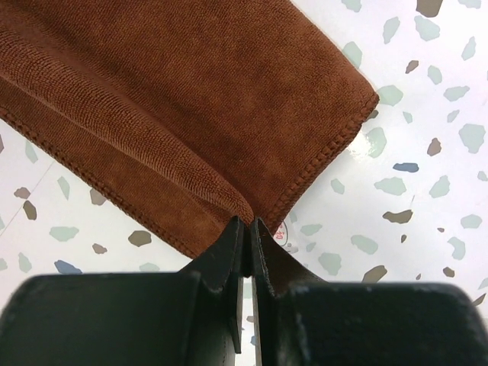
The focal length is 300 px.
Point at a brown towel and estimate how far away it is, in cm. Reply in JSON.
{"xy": [199, 110], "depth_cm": 16.6}
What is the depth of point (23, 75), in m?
0.14
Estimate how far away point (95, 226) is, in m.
0.20
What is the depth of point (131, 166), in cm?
18.1
